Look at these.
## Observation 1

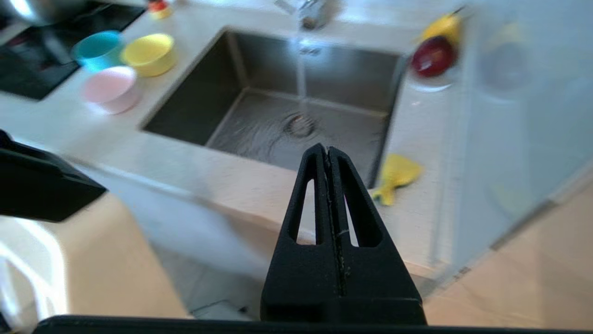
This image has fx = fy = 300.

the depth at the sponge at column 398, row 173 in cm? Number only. 50
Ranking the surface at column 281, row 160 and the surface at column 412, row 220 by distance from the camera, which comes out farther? surface at column 281, row 160
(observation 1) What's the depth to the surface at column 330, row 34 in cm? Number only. 76
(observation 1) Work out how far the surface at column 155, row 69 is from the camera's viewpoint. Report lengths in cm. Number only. 72
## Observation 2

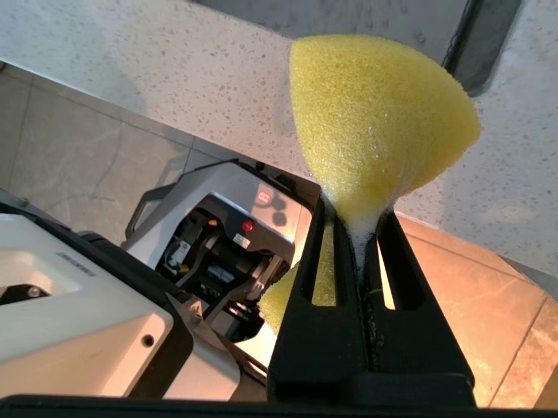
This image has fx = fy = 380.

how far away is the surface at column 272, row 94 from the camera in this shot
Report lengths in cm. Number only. 31
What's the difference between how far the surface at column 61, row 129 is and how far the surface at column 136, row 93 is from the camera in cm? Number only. 110
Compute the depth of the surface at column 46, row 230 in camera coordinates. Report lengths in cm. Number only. 41
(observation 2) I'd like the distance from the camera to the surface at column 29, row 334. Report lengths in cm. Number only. 24
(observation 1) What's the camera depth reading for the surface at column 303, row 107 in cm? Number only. 96
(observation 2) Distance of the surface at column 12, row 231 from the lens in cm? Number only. 36
